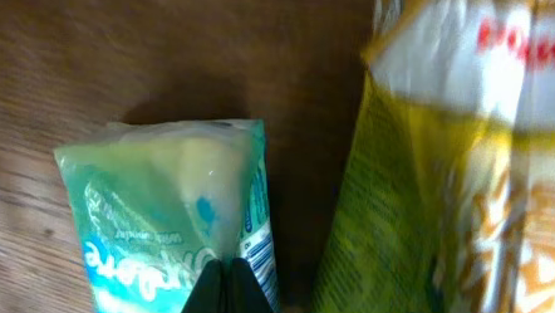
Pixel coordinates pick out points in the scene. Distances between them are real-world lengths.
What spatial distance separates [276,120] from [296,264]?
4.5 cm

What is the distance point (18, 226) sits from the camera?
13.9 centimetres

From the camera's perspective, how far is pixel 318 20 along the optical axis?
0.363 ft

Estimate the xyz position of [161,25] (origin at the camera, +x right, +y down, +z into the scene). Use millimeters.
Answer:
(-34, -39, 116)

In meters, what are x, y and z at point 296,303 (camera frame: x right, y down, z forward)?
(0.006, 0.046, 0.132)

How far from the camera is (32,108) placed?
0.13 m

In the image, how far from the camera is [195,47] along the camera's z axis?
0.12 m

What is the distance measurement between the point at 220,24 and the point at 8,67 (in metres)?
0.07

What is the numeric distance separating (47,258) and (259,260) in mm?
87

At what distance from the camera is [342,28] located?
4.34 inches

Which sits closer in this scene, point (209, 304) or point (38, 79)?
point (209, 304)

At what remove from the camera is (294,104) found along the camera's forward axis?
117 millimetres

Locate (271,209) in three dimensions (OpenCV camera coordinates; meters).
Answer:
(-0.002, 0.016, 0.125)

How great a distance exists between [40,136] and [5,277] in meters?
0.06

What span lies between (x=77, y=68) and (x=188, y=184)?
0.198ft

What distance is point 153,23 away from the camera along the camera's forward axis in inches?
4.55

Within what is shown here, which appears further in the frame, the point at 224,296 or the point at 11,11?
the point at 11,11

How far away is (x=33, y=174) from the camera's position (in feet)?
0.44

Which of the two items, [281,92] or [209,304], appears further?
[281,92]

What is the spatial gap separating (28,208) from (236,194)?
0.09m

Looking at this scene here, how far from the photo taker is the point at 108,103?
12.3 centimetres
